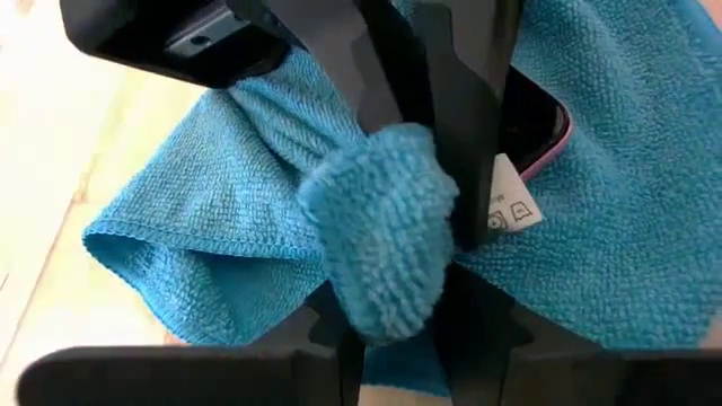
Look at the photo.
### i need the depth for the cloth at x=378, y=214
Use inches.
approximately 2.9 in

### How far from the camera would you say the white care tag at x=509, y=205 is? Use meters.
approximately 0.088 m

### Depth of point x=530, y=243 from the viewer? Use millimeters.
approximately 93 mm

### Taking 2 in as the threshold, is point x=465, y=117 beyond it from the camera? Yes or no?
yes

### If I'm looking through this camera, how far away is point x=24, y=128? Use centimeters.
approximately 18.8 cm

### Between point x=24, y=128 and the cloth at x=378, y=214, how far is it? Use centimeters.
approximately 21.8 cm

